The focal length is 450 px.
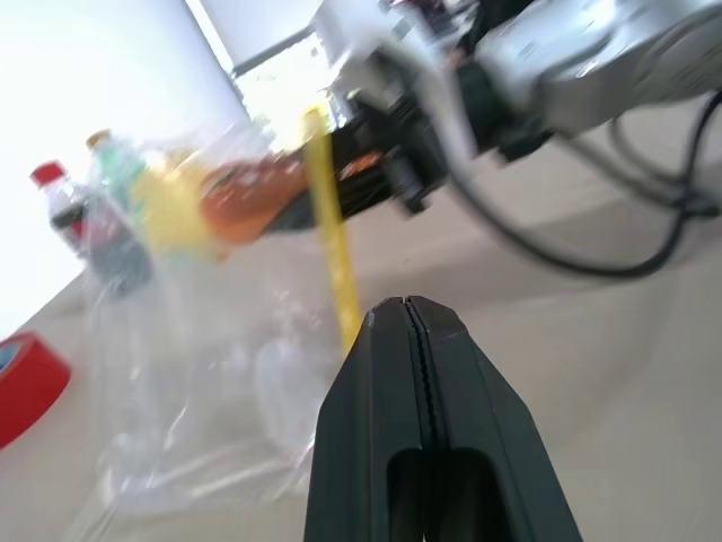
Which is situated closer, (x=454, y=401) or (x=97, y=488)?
(x=454, y=401)

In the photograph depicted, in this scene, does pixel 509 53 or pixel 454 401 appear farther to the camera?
pixel 509 53

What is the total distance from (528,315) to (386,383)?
0.180 meters

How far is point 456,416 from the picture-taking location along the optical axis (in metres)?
0.061

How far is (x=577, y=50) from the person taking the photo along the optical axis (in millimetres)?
190

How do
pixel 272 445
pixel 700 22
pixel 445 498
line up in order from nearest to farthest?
pixel 445 498
pixel 700 22
pixel 272 445

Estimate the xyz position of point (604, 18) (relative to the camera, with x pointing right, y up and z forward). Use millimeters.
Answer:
(104, 110, 189)

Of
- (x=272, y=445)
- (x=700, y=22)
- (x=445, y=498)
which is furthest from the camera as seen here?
(x=272, y=445)

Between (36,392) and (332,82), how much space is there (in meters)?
0.367

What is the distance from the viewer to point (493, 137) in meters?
0.216

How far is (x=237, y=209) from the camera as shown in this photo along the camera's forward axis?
0.703 ft

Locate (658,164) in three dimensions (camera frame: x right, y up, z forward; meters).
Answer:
(0.186, 0.069, 0.277)

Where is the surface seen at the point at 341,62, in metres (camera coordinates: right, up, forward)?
(-0.009, 0.089, 0.187)

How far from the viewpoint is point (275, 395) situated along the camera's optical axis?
259 mm

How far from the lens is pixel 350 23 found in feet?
0.604

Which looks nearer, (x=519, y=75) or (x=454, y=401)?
(x=454, y=401)

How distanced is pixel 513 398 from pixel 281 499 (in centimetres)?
16.9

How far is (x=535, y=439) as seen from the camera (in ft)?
0.203

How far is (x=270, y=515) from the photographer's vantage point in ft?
0.647

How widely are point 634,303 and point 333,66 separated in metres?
0.174

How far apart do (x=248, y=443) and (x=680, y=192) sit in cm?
27.8

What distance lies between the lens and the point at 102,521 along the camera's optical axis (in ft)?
0.784

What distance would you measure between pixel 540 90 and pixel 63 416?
407 millimetres
